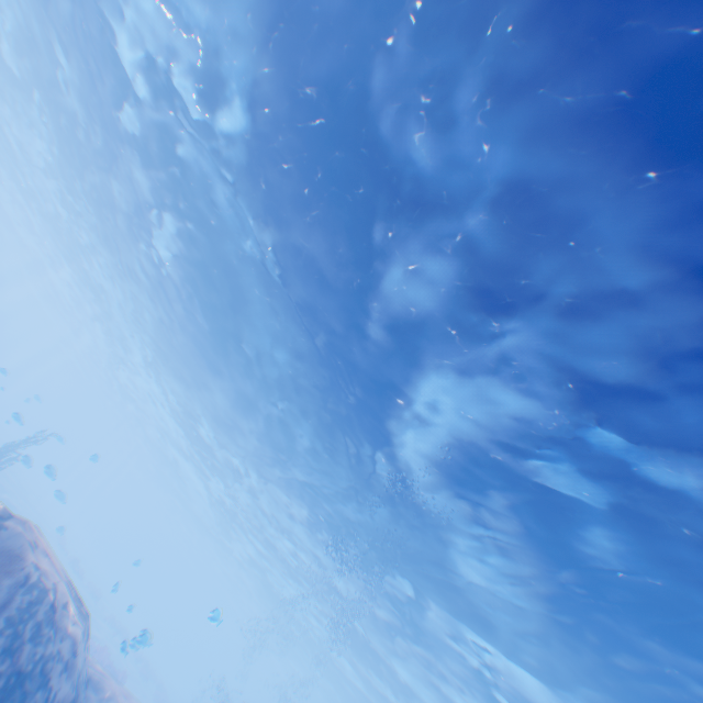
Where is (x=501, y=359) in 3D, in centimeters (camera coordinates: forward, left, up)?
(948, -404, -22)

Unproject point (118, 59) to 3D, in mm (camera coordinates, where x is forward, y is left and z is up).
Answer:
(15297, 10158, 12692)

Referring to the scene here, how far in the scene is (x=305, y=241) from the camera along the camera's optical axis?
12.5m

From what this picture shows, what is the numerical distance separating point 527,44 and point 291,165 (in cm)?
717

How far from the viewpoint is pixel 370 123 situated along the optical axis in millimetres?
9055

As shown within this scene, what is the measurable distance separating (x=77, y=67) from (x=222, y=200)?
12.3 meters

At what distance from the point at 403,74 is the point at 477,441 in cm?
1014

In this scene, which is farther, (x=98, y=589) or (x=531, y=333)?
(x=98, y=589)

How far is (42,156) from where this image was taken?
27.9m

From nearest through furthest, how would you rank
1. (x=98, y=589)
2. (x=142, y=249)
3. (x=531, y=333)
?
(x=531, y=333) → (x=142, y=249) → (x=98, y=589)

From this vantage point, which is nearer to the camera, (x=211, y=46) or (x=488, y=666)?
(x=211, y=46)

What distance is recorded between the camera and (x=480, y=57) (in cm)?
700

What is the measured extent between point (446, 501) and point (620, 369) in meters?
8.19

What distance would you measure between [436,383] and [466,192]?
5.67 metres

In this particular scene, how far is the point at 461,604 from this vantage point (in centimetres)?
1585

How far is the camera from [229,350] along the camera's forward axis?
2056 cm

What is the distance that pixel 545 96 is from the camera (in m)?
6.60

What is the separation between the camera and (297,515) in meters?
24.8

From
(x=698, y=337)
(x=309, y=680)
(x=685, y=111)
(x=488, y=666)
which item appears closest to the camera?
(x=685, y=111)

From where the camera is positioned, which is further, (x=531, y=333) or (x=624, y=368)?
(x=531, y=333)

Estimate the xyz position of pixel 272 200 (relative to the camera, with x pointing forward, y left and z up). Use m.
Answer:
(12.67, 2.83, 5.44)

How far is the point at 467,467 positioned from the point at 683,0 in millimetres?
11431

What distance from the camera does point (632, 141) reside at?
611 cm
